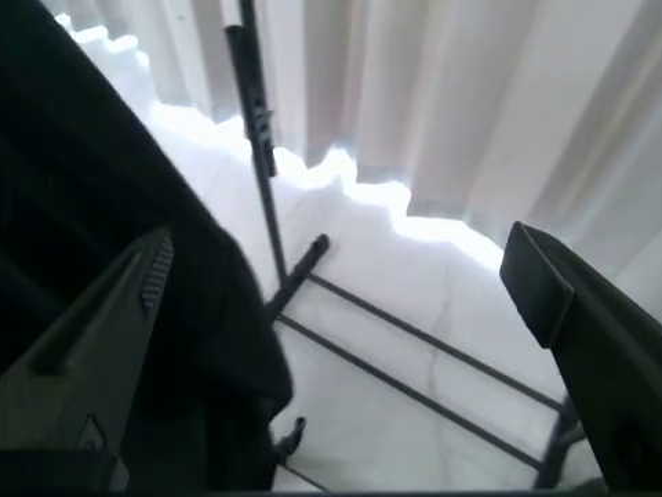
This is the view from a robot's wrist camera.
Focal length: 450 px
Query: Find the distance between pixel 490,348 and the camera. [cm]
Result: 112.7
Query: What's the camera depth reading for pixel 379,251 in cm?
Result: 123.3
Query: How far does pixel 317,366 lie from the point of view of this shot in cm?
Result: 107.8
